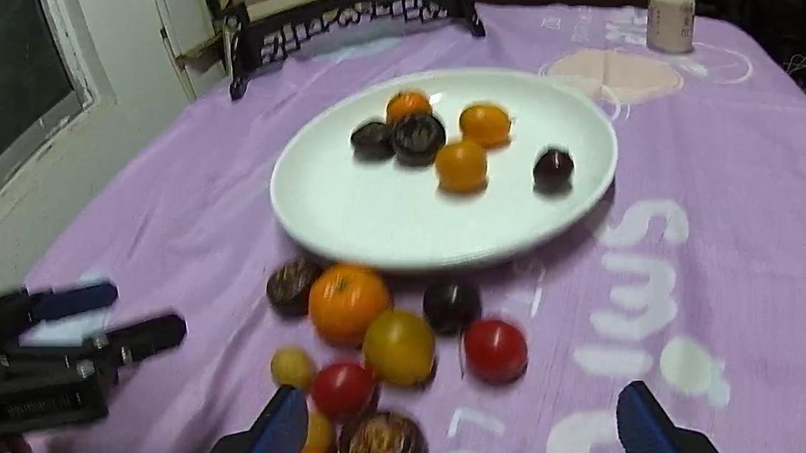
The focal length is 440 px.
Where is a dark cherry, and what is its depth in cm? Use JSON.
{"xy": [453, 305], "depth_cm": 22.4}
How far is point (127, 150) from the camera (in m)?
1.096
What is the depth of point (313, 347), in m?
0.239
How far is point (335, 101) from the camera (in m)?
0.471
